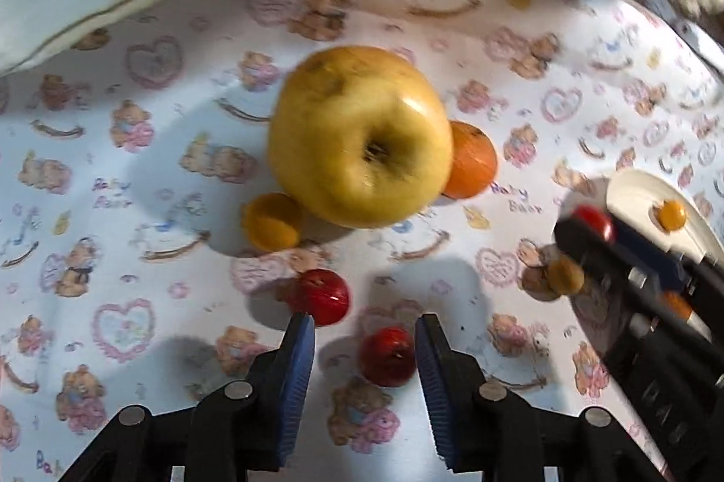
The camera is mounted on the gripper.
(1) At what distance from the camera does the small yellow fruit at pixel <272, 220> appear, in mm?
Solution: Its depth is about 163 millimetres.
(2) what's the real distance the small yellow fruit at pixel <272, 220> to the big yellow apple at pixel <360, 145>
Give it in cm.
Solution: Approximately 5.4 centimetres.
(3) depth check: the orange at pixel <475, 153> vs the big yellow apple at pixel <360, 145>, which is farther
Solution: The orange is the more distant one.
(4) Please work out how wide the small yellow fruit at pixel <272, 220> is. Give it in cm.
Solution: It measures about 2.9 centimetres.
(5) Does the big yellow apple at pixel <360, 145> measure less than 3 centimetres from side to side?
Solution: no
